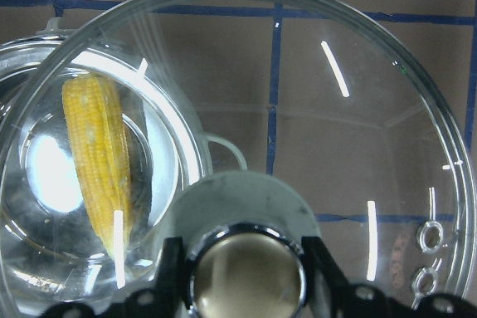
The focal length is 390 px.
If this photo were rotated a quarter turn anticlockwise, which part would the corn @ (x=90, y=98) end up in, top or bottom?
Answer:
Bottom.
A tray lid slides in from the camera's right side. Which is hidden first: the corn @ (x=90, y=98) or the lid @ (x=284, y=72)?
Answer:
The lid.
